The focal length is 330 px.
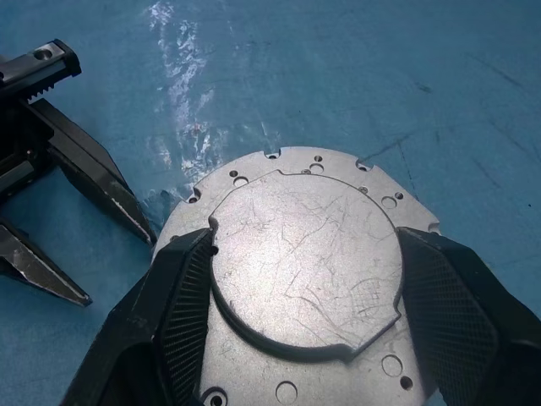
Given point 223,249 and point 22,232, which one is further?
point 22,232

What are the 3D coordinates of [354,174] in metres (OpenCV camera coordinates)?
(0.032, -0.011, 0.120)

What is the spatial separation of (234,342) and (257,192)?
4.7cm

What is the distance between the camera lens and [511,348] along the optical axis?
5.8 cm

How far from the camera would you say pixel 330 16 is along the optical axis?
0.785 feet

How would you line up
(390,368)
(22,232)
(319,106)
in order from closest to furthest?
(390,368) → (22,232) → (319,106)

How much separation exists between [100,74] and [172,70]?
0.137 feet

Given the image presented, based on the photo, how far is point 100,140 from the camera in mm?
165

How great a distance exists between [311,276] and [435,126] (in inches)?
5.54

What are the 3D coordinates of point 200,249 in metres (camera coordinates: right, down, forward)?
(-0.017, 0.012, 0.090)

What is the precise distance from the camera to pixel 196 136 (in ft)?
0.565

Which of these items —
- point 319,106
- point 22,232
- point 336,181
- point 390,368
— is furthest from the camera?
point 319,106

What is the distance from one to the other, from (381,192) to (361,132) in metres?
0.076

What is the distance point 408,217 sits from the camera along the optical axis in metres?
0.110

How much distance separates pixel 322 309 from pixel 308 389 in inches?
0.76

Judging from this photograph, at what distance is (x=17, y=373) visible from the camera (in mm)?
115

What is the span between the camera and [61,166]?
0.129 meters

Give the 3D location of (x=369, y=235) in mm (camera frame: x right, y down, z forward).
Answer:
(32, 9, 101)

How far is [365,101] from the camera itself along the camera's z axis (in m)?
0.195

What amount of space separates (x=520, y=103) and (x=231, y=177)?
194mm

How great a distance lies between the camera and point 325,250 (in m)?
0.098

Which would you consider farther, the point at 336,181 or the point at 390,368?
the point at 336,181

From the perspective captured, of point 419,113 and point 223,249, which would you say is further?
point 419,113
